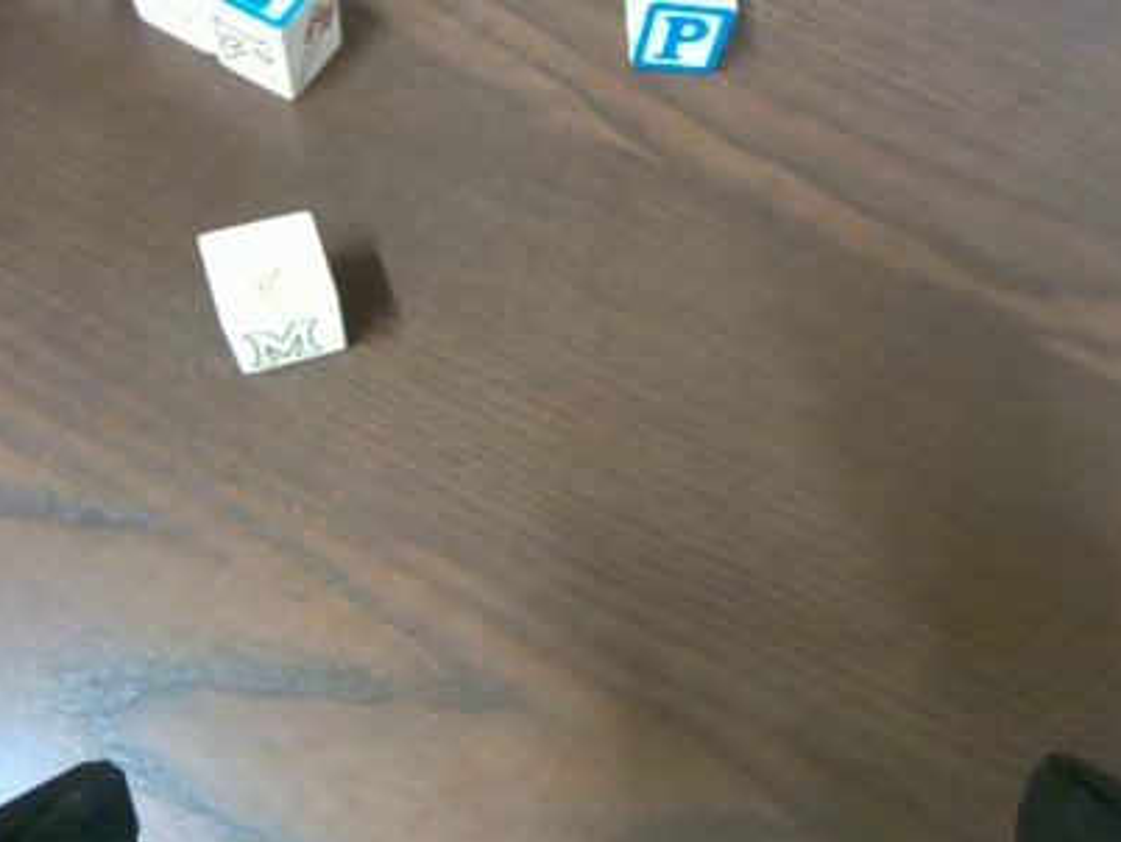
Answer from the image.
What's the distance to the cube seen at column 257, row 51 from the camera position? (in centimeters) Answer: Maybe 27.4 centimeters.
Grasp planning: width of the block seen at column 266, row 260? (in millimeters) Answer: Maybe 29 millimeters.
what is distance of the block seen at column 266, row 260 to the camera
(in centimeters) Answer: Looks like 23.9 centimeters.
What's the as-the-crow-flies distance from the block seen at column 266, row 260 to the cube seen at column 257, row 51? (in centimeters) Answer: Roughly 8.3 centimeters in a straight line.
